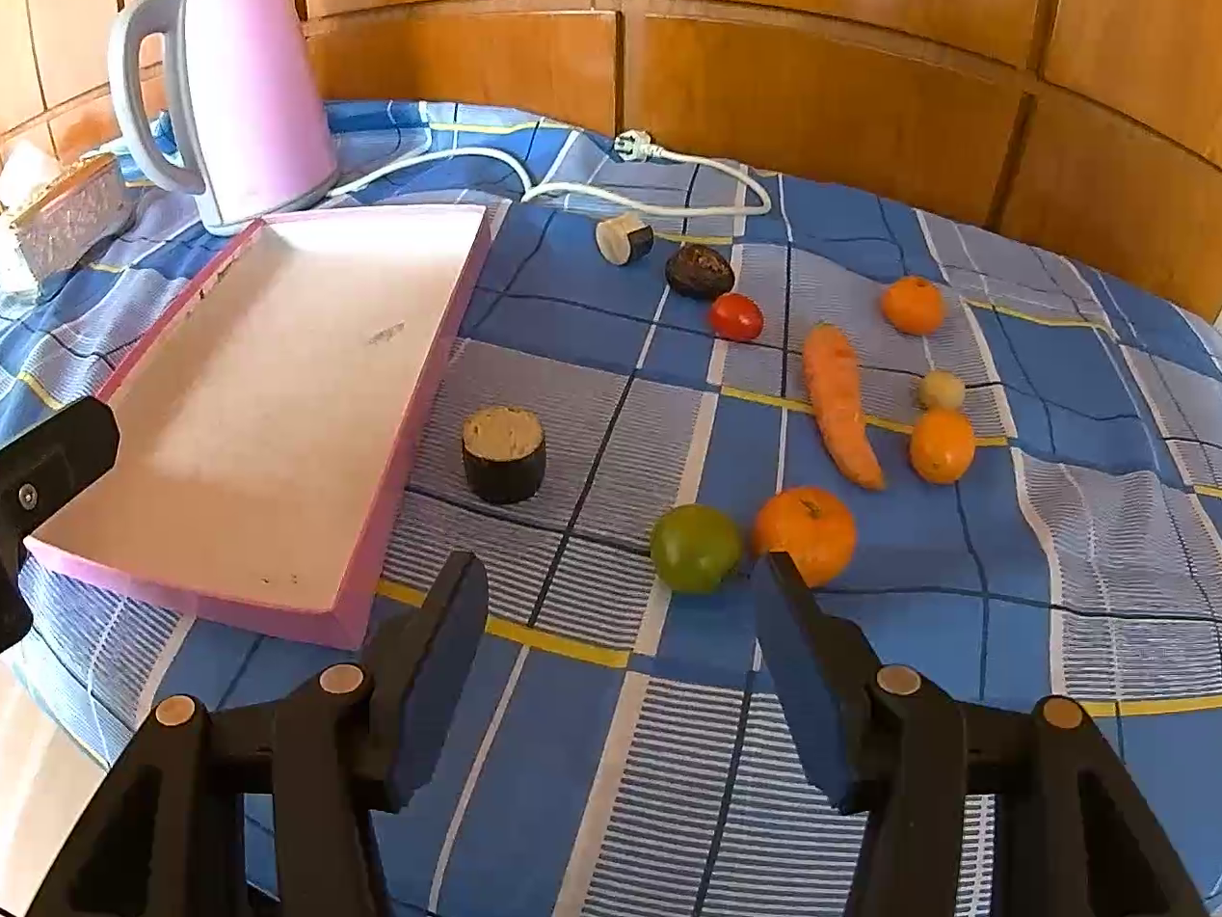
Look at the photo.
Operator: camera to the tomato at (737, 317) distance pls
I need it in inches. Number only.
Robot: 12.8
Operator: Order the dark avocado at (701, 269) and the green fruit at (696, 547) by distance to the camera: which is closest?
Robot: green fruit
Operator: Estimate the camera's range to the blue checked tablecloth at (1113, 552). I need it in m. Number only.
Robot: 0.214
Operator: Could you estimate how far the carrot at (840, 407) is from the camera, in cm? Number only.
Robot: 26.8
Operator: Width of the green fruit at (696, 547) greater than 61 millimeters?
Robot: Nope.
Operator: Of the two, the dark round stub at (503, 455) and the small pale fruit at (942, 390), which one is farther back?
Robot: small pale fruit
